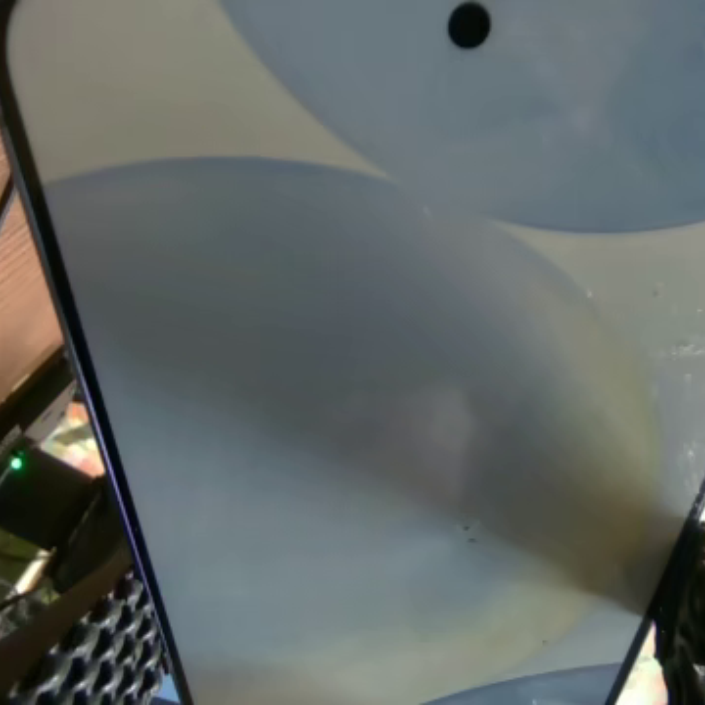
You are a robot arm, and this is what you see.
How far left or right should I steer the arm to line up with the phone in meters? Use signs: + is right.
+0.006

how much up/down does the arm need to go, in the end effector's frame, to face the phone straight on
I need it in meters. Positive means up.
+0.055

